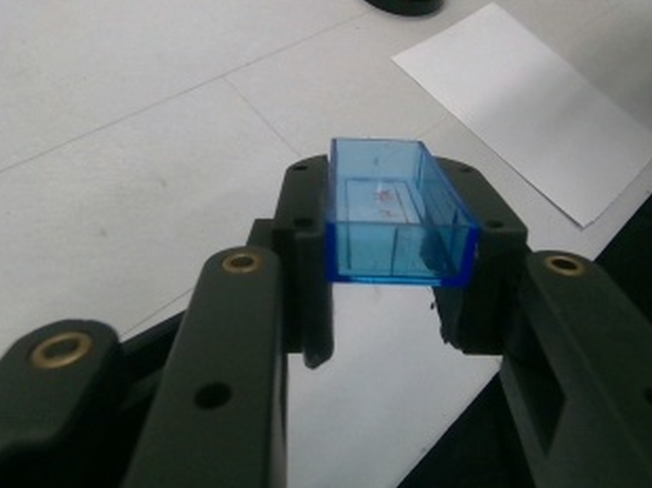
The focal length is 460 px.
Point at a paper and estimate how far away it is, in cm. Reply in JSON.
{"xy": [575, 144], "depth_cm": 26.8}
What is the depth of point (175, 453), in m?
0.044
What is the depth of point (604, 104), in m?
0.292
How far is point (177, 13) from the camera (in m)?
0.260
